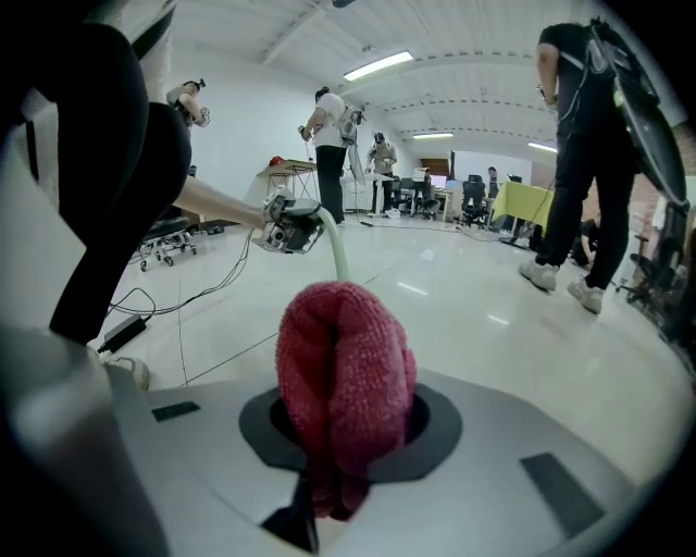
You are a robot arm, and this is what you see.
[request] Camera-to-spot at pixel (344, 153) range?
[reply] 1.40 meters.
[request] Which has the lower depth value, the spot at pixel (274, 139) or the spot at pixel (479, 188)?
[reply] The spot at pixel (274, 139).
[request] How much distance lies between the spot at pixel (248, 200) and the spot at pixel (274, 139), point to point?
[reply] 1.08 meters.
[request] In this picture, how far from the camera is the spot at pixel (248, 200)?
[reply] 2.06 meters.
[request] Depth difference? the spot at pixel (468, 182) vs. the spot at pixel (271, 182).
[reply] 0.54 meters.
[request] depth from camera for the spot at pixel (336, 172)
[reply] 1.47 meters.
